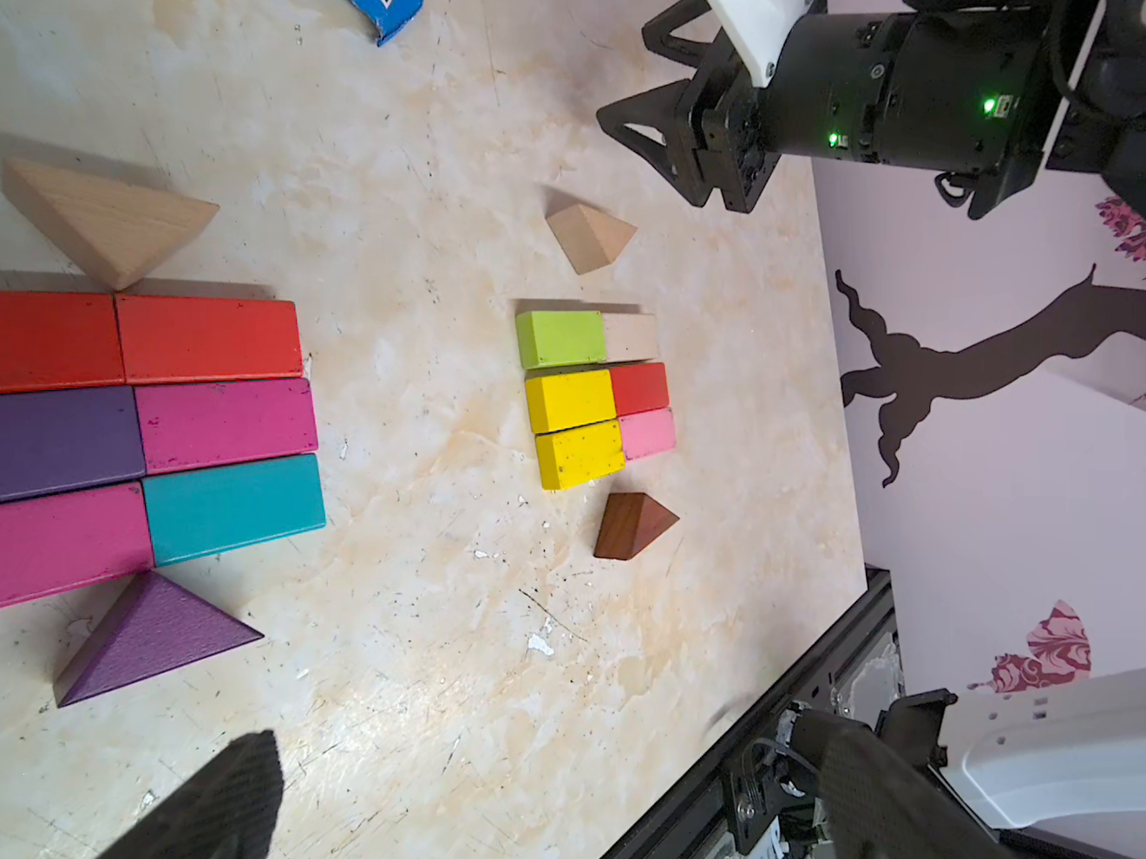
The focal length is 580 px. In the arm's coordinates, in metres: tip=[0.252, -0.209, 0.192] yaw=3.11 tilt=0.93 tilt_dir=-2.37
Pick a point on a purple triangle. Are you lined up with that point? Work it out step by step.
Purple triangle: pixel (153, 634)
Going straight down, the gripper lands at: (255, 645)
Offset right in the image ~ -0.031 m
Offset up in the image ~ 0.006 m
Image right, in the arm's axes = (cos(yaw), sin(yaw)) = (cos(3.11), sin(3.11)) = (-1.000, 0.032)
Image up, in the arm's axes = (-sin(yaw), cos(yaw)) = (-0.032, -1.000)
Move = offset right * image right + offset up * image up = -0.031 * (-1.000, 0.032) + 0.006 * (-0.032, -1.000) = (0.031, -0.007) m
Goal = tip + move = (0.252, -0.209) + (0.031, -0.007) = (0.283, -0.216) m
Distance to move = sqrt(0.031**2 + (-0.007)**2) = 0.032 m
Lined up (within 0.02 m)? 0.032 >= 0.02, so no
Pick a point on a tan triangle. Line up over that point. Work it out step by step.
Tan triangle: pixel (112, 216)
Going straight down, the gripper lands at: (255, 645)
Offset right in the image ~ -0.053 m
Offset up in the image ~ 0.128 m
Image right, in the arm's axes = (cos(yaw), sin(yaw)) = (cos(3.11), sin(3.11)) = (-1.000, 0.032)
Image up, in the arm's axes = (-sin(yaw), cos(yaw)) = (-0.032, -1.000)
Move = offset right * image right + offset up * image up = -0.053 * (-1.000, 0.032) + 0.128 * (-0.032, -1.000) = (0.049, -0.130) m
Goal = tip + move = (0.252, -0.209) + (0.049, -0.130) = (0.301, -0.339) m
Distance to move = sqrt(0.049**2 + (-0.130)**2) = 0.139 m
Lined up to begin with (within 0.02 m)? 0.139 >= 0.02, so no
